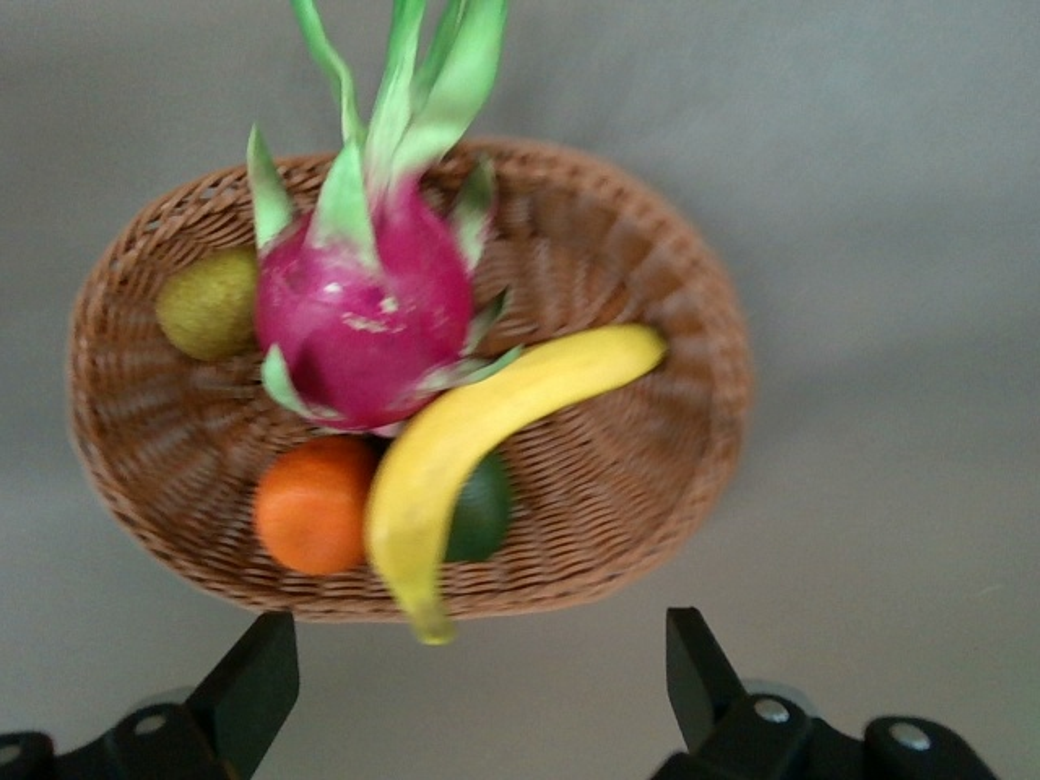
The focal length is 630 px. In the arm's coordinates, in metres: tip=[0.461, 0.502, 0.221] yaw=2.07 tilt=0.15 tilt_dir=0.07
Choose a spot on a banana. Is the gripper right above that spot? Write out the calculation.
Banana: at (475, 426)
Spot straight below the gripper: (525, 397)
Offset right in the picture ≈ -0.017 m
Offset up in the picture ≈ 0.012 m, after correcting for the viewing angle (in raw pixels, the point is below the landing spot)
Picture right, in the arm's axes = (cos(yaw), sin(yaw)) = (cos(2.07), sin(2.07)) = (-0.479, 0.878)
Picture up, in the arm's axes = (-sin(yaw), cos(yaw)) = (-0.878, -0.479)
Move = offset right × picture right + offset up × picture up = -0.017 × (-0.479, 0.878) + 0.012 × (-0.878, -0.479) = (-0.002, -0.021) m
Target = tip + move = (0.461, 0.502) + (-0.002, -0.021) = (0.459, 0.481) m
Length of the move = √((-0.002)² + (-0.021)²) = 0.021 m
Lined up (within 0.02 m)? 0.021 ≥ 0.02, so no
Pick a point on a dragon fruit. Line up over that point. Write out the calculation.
Dragon fruit: at (366, 299)
Spot straight below the gripper: (525, 397)
Offset right in the picture ≈ -0.053 m
Offset up in the picture ≈ 0.073 m
Picture right, in the arm's axes = (cos(yaw), sin(yaw)) = (cos(2.07), sin(2.07)) = (-0.479, 0.878)
Picture up, in the arm's axes = (-sin(yaw), cos(yaw)) = (-0.878, -0.479)
Move = offset right × picture right + offset up × picture up = -0.053 × (-0.479, 0.878) + 0.073 × (-0.878, -0.479) = (-0.039, -0.082) m
Target = tip + move = (0.461, 0.502) + (-0.039, -0.082) = (0.422, 0.420) m
Length of the move = √((-0.039)² + (-0.082)²) = 0.091 m
Lined up before the move (within 0.02 m)? 0.091 ≥ 0.02, so no
